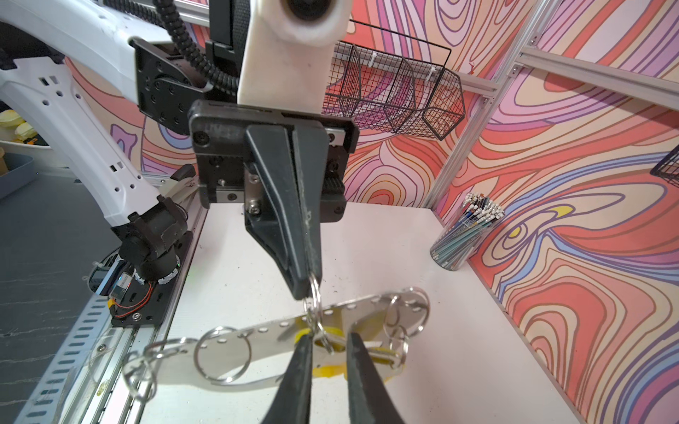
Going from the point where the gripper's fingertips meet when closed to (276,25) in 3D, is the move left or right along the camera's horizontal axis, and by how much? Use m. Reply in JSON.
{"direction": "left", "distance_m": 0.018}

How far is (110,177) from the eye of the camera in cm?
32.3

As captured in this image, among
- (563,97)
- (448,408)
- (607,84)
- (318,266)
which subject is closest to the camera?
(318,266)

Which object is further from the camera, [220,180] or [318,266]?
[220,180]

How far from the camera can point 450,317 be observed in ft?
1.719

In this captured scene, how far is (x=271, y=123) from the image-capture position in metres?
0.126

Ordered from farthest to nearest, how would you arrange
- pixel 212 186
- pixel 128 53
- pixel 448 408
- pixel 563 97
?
pixel 563 97 → pixel 448 408 → pixel 128 53 → pixel 212 186

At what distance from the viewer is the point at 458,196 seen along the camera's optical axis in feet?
2.536

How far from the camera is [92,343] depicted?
347 millimetres

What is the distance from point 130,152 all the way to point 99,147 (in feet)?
1.211

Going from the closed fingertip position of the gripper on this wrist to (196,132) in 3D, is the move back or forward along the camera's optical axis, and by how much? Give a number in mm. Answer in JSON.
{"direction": "forward", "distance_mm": 26}

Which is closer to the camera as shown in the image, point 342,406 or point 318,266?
point 318,266

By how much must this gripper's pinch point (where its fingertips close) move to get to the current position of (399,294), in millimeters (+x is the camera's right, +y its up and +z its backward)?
(38, 11, -26)

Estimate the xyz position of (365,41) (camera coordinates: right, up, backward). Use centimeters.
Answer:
(9.1, 36.4, -54.3)

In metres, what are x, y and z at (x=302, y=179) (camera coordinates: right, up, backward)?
(-0.011, 0.014, -0.113)

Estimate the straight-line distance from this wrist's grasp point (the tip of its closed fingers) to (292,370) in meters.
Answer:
0.024

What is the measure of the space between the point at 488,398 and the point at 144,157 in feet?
2.986

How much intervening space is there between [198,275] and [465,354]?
545 millimetres

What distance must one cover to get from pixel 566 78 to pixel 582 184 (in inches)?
8.75

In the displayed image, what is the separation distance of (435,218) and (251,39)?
2.646 ft

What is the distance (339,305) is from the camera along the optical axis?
0.110 metres

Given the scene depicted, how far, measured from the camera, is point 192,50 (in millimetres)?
143

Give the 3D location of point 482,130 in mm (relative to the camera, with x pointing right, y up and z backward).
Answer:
(467, 225, -707)

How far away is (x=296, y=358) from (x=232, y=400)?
13.91 inches

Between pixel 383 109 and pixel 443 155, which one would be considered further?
pixel 443 155

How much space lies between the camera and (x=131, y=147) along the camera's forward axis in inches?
23.93

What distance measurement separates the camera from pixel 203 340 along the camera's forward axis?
4.05 inches
